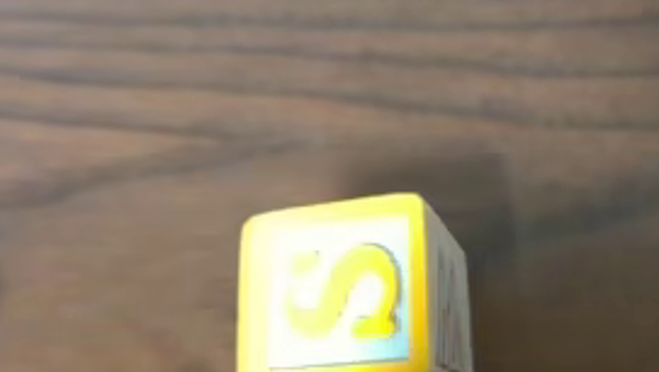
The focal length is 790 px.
| far object the spot at pixel (640, 159) vs the spot at pixel (254, 188) | spot at pixel (254, 188) |
| the spot at pixel (254, 25) distance from lens (mm) | 187 |
| viewer distance to the spot at pixel (655, 215) (mm) | 137 |
| the spot at pixel (302, 100) camera distance (mm) | 174 |
| the spot at pixel (655, 215) → the spot at pixel (480, 370) length (mm) | 43 |
| measured depth of the spot at pixel (480, 370) (mm) | 138 |
